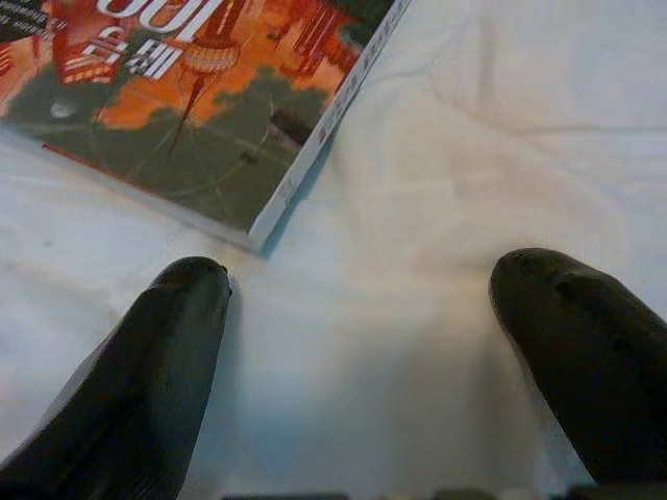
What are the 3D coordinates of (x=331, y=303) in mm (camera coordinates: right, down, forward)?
(0, 14, 106)

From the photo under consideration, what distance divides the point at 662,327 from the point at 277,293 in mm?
78

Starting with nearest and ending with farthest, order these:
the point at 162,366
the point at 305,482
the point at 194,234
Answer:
the point at 162,366, the point at 305,482, the point at 194,234

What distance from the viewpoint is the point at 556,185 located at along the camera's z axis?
0.116m

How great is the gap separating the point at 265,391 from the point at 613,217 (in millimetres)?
99

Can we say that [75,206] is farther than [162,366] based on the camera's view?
Yes

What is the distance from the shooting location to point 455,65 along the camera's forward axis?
13.9 cm

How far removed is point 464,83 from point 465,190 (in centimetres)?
4.1

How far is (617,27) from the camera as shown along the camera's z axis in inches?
5.56

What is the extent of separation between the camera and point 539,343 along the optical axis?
0.277ft

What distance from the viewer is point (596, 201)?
0.369 feet

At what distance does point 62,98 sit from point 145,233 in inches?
2.29

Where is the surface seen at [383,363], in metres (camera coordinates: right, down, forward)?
(0.012, 0.027, 0.099)

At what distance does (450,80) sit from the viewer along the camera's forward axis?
136mm

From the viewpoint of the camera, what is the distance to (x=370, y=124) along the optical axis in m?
0.130

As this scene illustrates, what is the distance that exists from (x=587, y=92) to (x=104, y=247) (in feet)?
0.492

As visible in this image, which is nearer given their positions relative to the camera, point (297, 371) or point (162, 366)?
point (162, 366)

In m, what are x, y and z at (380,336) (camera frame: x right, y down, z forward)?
(0.011, 0.022, 0.101)

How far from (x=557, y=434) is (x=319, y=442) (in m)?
0.051

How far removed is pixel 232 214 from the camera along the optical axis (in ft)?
0.368

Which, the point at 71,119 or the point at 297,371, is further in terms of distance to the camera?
the point at 71,119

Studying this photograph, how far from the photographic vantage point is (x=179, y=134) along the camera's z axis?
0.123 meters

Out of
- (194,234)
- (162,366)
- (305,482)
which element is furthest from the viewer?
(194,234)
